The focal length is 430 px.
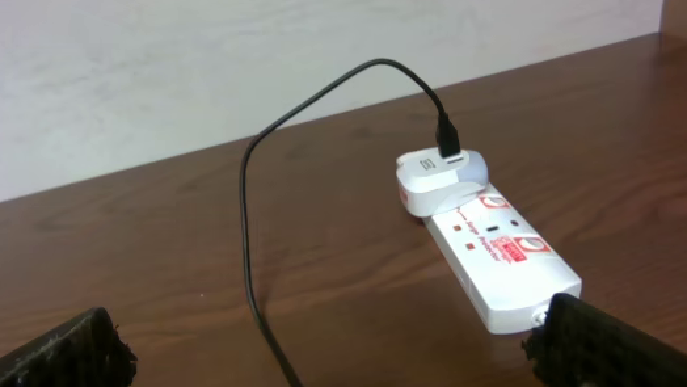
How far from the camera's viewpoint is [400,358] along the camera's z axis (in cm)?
26.8

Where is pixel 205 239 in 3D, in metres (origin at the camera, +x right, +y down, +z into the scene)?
(-0.137, 0.045, 0.415)

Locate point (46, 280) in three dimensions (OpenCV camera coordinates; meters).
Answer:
(-0.302, 0.088, 0.413)

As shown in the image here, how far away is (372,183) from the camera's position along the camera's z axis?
1.431ft

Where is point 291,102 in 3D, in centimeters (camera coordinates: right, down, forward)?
(-7.4, -12.9, 60.0)

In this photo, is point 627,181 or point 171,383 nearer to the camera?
point 171,383

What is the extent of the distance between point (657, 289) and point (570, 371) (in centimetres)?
24.7

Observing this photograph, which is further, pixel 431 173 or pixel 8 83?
pixel 8 83

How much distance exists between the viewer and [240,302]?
0.335 metres

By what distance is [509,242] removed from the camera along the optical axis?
30.1 centimetres

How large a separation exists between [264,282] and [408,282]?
0.384ft

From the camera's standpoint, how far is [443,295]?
303 mm

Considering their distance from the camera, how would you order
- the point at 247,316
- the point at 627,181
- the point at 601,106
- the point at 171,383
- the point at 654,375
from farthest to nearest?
the point at 601,106 > the point at 627,181 > the point at 247,316 > the point at 171,383 > the point at 654,375

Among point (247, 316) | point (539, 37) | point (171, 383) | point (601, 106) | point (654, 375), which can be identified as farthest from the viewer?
point (539, 37)

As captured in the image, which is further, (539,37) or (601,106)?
(539,37)

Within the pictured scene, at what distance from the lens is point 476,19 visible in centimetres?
58.1

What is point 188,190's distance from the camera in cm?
50.6

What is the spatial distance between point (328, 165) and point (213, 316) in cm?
21.9

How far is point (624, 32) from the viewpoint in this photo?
0.627m

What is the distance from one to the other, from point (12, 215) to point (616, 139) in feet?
2.408

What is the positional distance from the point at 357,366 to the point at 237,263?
15.5 centimetres

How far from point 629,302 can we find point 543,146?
201 mm

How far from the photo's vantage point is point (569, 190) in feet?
1.228
